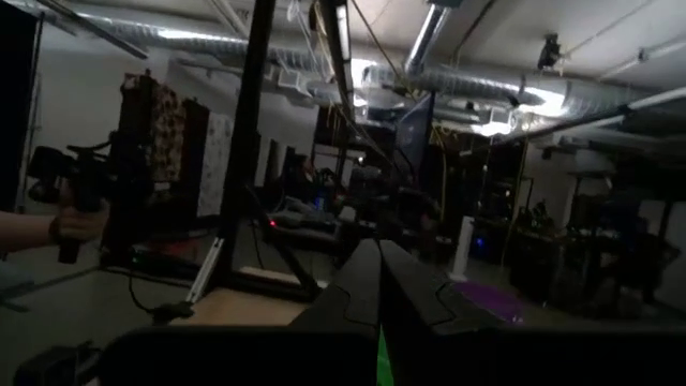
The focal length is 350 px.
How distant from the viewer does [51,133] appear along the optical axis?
432.1cm

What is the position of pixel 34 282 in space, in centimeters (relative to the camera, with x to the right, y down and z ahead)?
(-223.3, 63.1, 247.1)

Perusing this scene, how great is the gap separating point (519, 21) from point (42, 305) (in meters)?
4.884

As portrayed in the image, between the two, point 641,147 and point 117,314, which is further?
point 641,147

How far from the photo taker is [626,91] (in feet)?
13.943

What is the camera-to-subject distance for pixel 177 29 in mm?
4527

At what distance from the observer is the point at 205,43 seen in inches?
185.99

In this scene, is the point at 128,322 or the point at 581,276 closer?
the point at 128,322

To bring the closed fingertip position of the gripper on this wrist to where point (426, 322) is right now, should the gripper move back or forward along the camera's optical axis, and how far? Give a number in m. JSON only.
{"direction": "back", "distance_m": 0.050}

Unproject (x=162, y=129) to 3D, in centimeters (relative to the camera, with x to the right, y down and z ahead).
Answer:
(-184.6, -66.0, 348.4)

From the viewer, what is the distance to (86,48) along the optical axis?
4.426m

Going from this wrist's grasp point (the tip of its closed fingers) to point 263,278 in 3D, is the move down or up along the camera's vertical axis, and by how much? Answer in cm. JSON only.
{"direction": "down", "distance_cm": 18.4}

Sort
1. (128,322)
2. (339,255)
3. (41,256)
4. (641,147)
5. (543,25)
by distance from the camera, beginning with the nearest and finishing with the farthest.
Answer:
(339,255) < (128,322) < (41,256) < (543,25) < (641,147)

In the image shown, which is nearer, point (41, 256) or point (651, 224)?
point (41, 256)

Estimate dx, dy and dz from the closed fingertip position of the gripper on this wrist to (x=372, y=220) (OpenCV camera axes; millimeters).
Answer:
(39, 28, 528)

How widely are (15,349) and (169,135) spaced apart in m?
2.374

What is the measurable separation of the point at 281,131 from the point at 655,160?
5.355 meters

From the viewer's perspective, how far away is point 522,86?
4509 millimetres

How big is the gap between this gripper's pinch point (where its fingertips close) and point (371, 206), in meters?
0.549

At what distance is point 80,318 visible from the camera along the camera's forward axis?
211.7 centimetres

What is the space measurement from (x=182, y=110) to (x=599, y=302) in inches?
222.54

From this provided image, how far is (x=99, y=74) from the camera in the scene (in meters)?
4.461

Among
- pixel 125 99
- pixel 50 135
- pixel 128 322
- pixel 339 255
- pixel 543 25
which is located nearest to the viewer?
pixel 339 255

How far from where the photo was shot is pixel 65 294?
2.401m

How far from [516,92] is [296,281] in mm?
4701

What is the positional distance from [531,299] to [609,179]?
207.3cm

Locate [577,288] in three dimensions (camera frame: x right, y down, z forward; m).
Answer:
(3.057, 1.243, 4.538)
